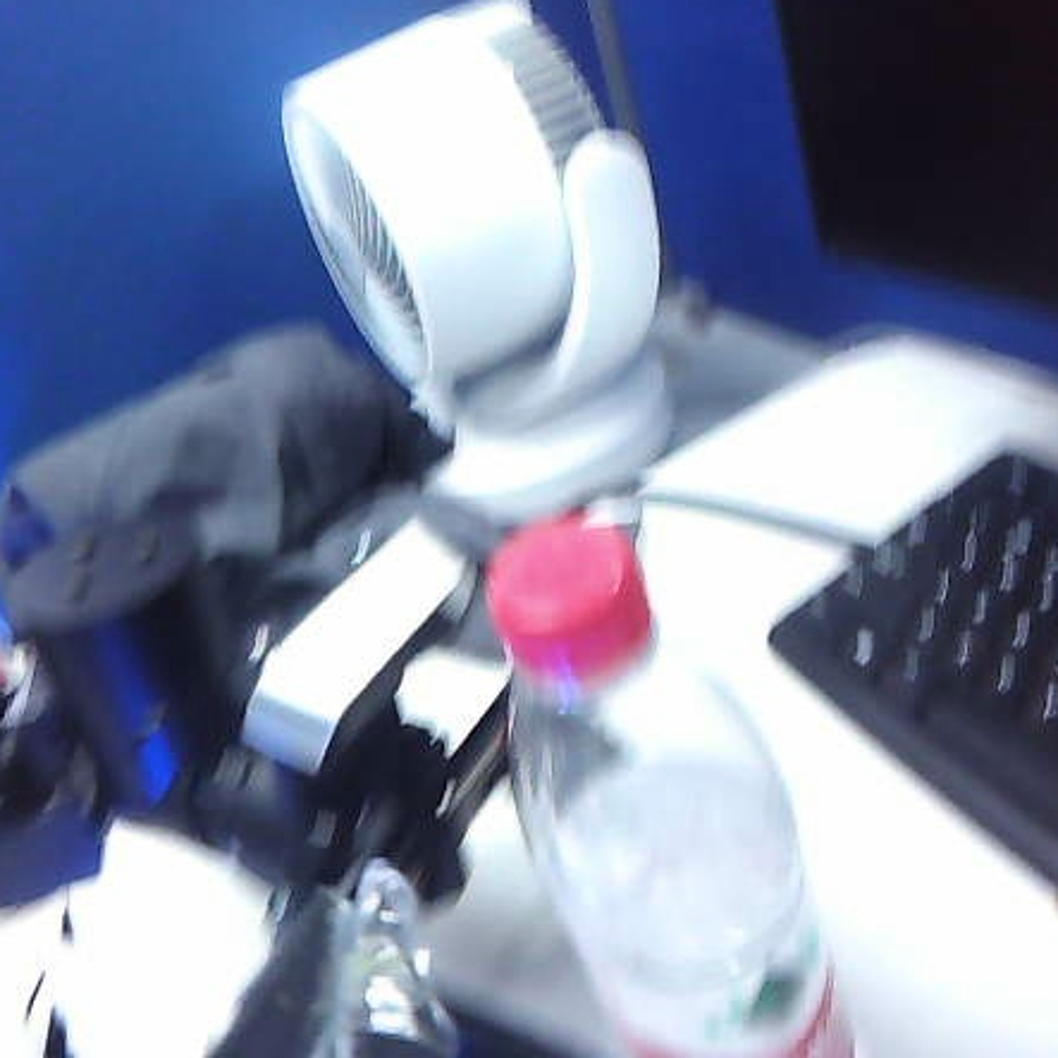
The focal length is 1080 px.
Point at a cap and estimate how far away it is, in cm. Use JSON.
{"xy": [569, 595], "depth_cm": 20.1}
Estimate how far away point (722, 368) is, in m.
0.780
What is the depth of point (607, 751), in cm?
21.2
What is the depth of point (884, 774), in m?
0.416
